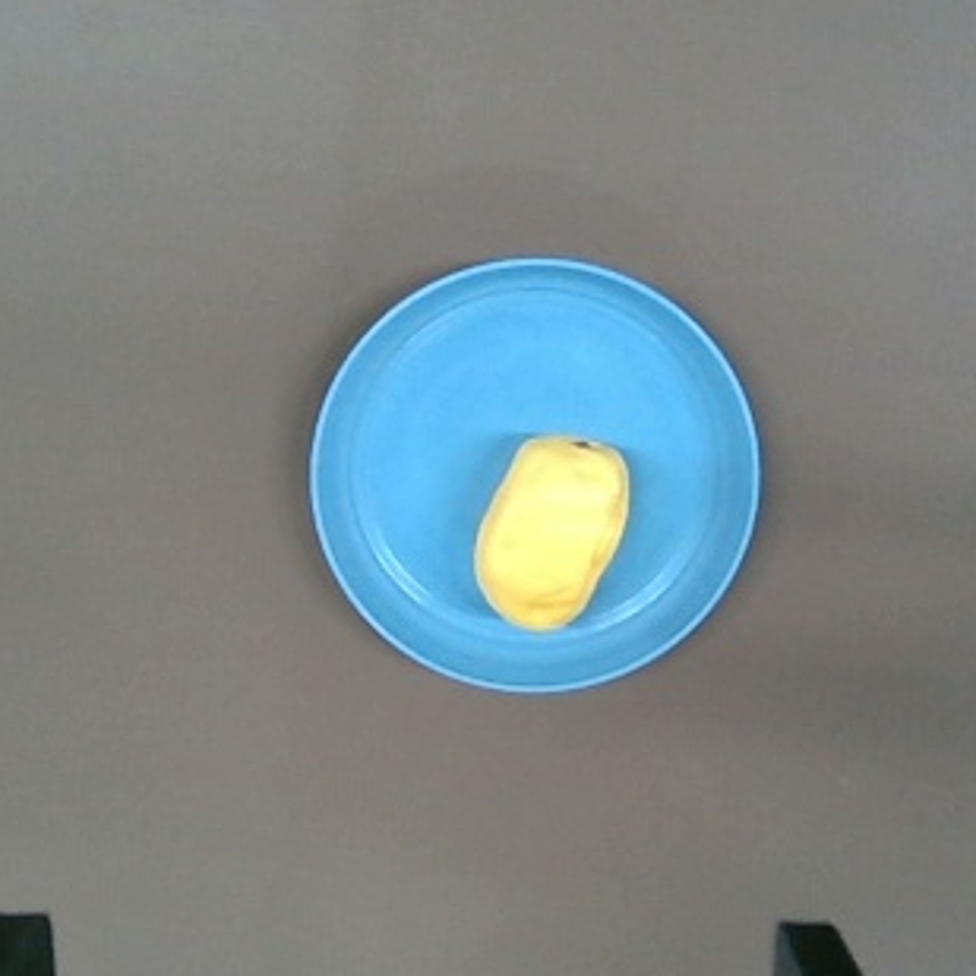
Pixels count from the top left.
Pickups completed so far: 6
What's the biggest dimension of the potato near (554, 532)? [cm] Answer in a sentence.

The longest side of the potato near (554, 532) is approximately 8.8 cm.

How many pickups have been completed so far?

So far, 6 pickups have been completed.

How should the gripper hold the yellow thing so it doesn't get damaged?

Gently, by its narrower sides.

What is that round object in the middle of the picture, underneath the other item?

It is a blue plate with a raised rim.

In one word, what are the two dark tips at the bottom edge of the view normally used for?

Gripping

Give me the range from the camera to the potato near (554, 532). [cm] Answer in a sentence.

Seen from the camera, the potato near (554, 532) lies at a depth of 51.8 cm.

